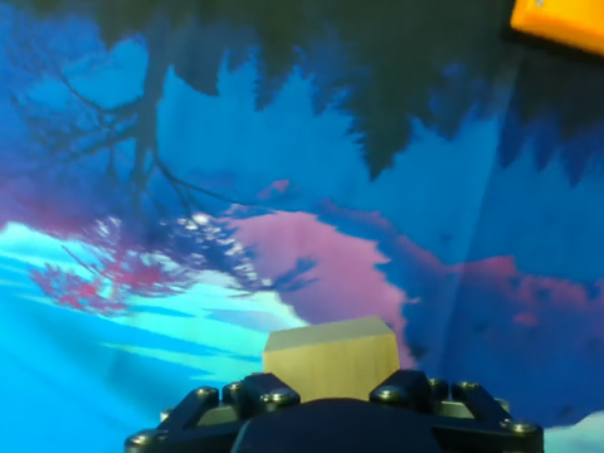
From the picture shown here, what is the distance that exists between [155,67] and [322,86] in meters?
0.112

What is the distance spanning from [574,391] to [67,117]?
391 mm

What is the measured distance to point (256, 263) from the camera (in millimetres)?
390

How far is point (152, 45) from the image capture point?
0.386 meters

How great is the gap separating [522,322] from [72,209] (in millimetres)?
315

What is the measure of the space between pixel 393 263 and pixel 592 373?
0.157 m

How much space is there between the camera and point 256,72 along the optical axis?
38.2 cm

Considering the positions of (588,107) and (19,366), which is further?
(19,366)

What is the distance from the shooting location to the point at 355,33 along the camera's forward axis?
37.6 centimetres

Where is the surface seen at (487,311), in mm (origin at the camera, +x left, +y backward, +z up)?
(-127, -382, -58)

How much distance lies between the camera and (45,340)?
0.401 m

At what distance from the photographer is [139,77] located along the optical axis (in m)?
0.388

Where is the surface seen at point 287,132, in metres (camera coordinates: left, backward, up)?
(0.010, -0.383, 0.063)

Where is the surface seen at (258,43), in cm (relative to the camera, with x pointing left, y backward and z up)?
(2.9, -38.1, 12.2)

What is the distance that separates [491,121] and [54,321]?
324 mm

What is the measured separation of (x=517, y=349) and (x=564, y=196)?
0.109 m

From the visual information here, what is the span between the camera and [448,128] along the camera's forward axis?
37.7cm

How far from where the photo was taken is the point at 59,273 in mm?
399

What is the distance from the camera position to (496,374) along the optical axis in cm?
38.5

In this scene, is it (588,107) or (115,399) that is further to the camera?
(115,399)
